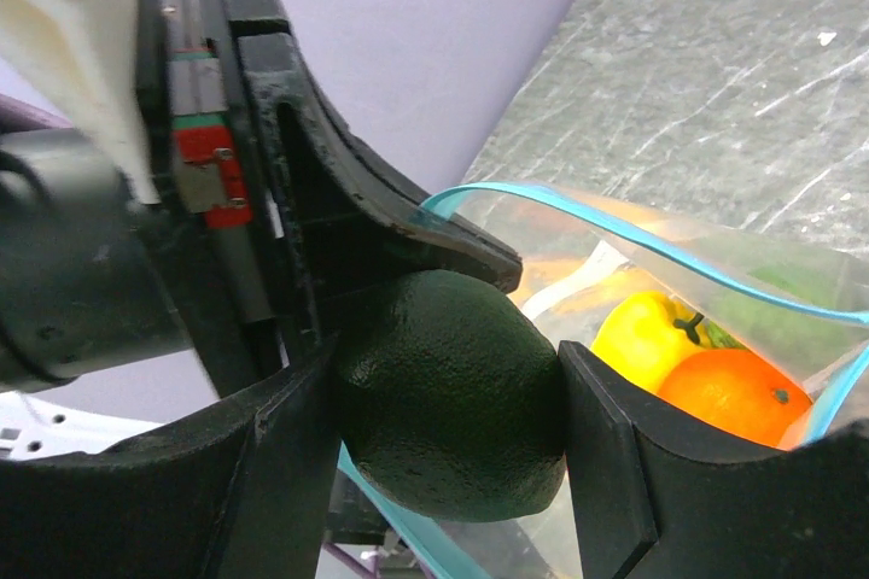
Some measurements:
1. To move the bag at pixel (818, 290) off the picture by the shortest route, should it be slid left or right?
right
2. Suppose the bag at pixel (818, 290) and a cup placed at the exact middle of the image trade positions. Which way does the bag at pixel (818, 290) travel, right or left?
left
